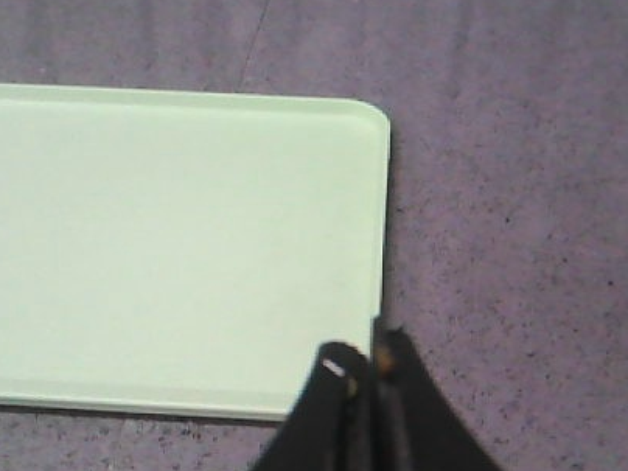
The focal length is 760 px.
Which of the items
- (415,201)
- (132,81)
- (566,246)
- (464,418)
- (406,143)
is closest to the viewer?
(464,418)

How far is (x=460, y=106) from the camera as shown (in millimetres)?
547

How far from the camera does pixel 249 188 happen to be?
47.4cm

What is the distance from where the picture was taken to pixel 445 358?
374mm

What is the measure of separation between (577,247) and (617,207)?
0.162ft

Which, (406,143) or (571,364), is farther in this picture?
(406,143)

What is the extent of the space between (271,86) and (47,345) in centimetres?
26.8

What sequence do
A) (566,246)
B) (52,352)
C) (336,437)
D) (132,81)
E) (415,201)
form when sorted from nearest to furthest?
(336,437) < (52,352) < (566,246) < (415,201) < (132,81)

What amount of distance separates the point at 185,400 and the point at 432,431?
28.3 cm

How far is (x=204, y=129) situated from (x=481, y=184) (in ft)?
0.626

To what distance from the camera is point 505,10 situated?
67.0 centimetres

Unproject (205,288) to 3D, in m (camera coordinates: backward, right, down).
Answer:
(-0.411, -0.057, 0.028)

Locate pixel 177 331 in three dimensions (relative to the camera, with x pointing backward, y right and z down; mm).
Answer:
(-389, -67, 48)

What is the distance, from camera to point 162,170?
49.0 centimetres

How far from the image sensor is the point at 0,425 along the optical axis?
0.355 metres

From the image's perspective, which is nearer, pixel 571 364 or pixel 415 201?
pixel 571 364

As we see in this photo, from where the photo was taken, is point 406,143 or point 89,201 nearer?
point 89,201

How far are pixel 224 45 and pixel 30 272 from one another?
0.913ft

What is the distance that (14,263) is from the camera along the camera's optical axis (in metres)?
0.428

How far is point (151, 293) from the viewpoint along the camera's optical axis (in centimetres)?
41.0

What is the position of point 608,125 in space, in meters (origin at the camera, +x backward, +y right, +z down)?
(-0.523, 0.206, -0.077)

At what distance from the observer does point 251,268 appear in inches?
16.61

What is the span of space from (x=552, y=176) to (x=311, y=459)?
0.431 metres
